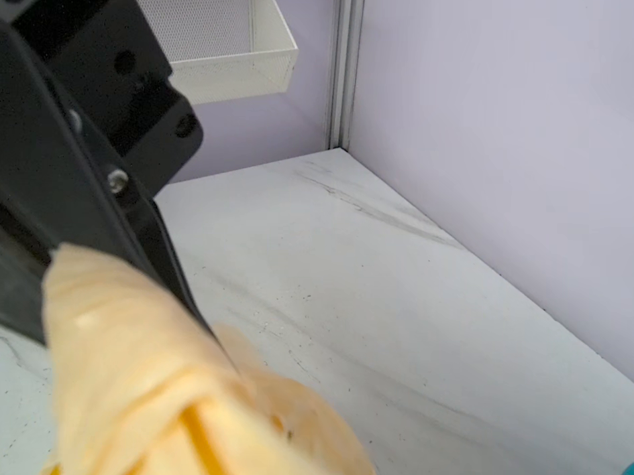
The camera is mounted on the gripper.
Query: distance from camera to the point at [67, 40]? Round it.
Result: 4 in
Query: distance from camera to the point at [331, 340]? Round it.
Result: 17 in
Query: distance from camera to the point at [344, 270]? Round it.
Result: 21 in
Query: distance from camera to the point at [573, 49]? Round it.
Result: 17 in
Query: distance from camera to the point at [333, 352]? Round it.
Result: 17 in
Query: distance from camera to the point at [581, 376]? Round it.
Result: 17 in
